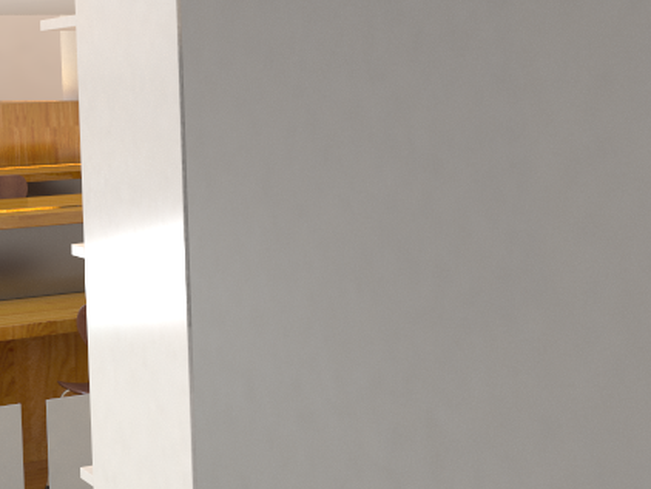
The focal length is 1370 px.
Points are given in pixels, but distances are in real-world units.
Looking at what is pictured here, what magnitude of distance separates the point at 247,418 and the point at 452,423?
0.40 meters

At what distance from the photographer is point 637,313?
3.18 feet

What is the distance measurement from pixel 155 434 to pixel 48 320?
2.92 metres

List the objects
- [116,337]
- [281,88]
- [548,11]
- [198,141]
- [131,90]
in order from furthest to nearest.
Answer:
[116,337]
[131,90]
[198,141]
[281,88]
[548,11]

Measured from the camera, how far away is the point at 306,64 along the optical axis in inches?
52.8

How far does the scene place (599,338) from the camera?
1.01 m

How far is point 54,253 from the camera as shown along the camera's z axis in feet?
16.8

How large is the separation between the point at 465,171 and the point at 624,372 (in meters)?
0.23

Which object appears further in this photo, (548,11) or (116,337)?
(116,337)

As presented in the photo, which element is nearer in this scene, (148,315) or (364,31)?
(364,31)

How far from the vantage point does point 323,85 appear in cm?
132

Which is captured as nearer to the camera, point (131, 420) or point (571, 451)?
point (571, 451)

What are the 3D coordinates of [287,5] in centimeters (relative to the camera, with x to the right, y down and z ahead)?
(-4, -24, 136)

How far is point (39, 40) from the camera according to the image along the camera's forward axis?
11969mm

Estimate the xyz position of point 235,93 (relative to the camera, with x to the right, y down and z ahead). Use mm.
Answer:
(-98, -165, 1480)

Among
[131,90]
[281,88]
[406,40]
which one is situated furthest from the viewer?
[131,90]

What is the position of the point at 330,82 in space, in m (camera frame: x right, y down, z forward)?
(0.01, -0.16, 1.30)

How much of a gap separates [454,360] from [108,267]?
80 centimetres

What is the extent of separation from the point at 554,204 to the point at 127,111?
0.85 m

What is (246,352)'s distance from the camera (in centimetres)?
151

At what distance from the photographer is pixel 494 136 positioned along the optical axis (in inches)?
43.0

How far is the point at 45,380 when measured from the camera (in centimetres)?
510

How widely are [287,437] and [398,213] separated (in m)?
0.33
